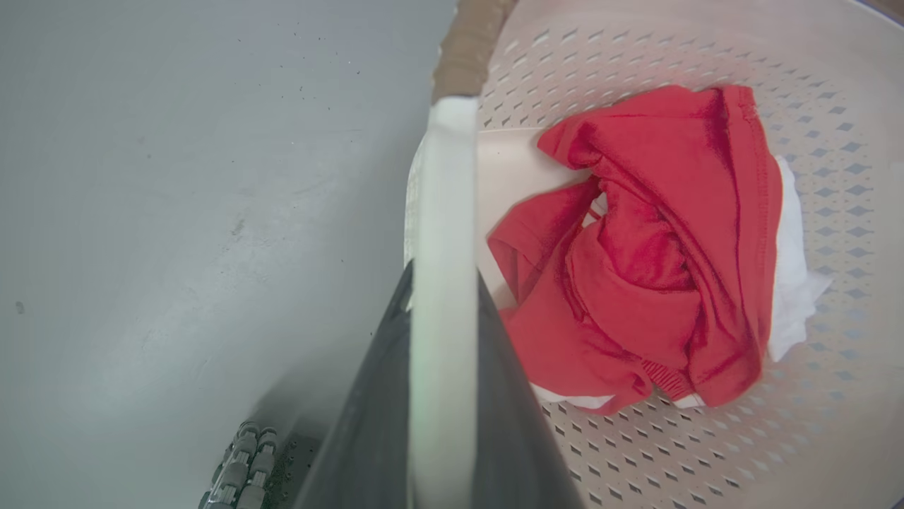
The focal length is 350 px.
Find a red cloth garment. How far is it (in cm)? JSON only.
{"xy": [641, 288], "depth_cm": 21.2}
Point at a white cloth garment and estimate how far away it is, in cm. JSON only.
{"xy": [801, 285], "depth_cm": 23.9}
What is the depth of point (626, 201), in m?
0.218
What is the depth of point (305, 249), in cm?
26.3
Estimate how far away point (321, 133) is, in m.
0.261
